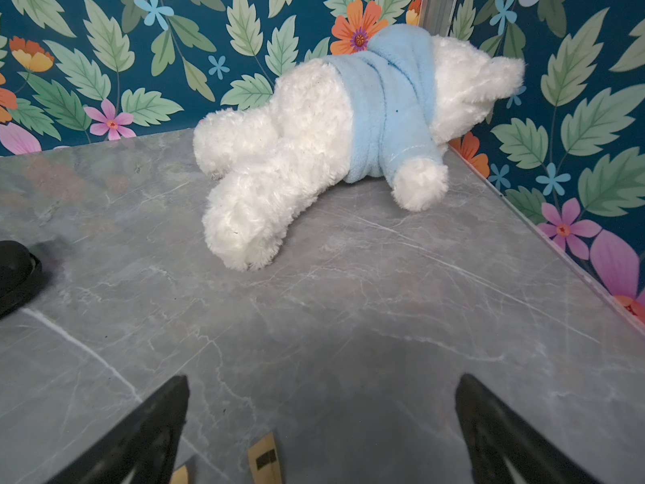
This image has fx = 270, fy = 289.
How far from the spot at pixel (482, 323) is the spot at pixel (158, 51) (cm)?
Roughly 43.8 cm in a straight line.
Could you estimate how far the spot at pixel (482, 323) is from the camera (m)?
The camera is 0.196 m from the spot at pixel (482, 323).
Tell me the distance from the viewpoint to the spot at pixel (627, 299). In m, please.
That's 0.231 m.
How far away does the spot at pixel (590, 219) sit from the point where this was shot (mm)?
I'd say 253 mm.
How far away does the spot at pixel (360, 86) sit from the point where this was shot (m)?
Maybe 0.205 m.
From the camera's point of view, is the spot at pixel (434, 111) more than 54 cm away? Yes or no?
No.
